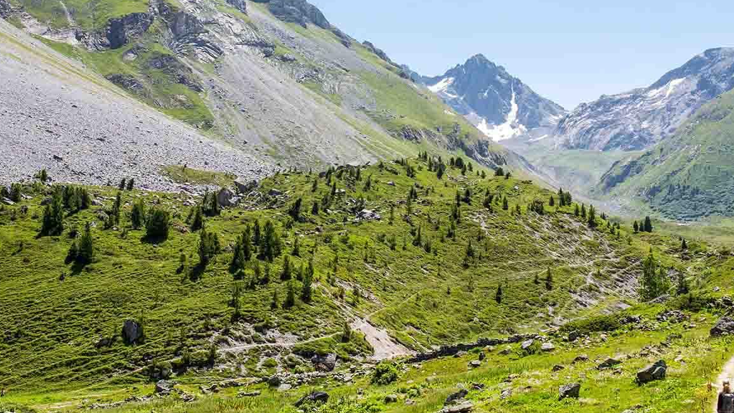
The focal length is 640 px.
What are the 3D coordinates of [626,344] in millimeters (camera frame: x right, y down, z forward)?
(24860, 13239, 58930)

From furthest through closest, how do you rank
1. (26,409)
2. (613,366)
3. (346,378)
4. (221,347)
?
(221,347)
(346,378)
(26,409)
(613,366)

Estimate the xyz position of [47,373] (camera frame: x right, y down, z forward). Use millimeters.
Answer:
(-36521, 19377, 74917)

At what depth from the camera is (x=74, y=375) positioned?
7458 centimetres

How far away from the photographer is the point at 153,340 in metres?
80.9

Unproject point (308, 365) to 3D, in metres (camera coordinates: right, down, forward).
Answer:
(-7.13, 19.74, 78.34)

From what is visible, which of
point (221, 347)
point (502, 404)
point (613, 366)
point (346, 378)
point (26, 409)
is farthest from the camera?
point (221, 347)

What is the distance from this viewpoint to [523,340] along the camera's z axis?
74215 millimetres

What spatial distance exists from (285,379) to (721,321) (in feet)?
146

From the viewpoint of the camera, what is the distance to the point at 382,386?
57051 millimetres

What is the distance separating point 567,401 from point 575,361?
1632 cm

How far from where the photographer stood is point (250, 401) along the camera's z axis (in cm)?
5360

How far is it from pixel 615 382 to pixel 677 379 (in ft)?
12.5

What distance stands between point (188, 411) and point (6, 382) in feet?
113

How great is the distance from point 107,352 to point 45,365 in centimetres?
666

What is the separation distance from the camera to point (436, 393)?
45.4 m

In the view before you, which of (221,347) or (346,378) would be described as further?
(221,347)

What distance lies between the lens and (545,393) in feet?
126

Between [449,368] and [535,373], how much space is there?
52.6ft

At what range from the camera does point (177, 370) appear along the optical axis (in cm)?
7505

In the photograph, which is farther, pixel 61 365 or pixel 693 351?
pixel 61 365

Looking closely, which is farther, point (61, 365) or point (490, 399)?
point (61, 365)

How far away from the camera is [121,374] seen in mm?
74752
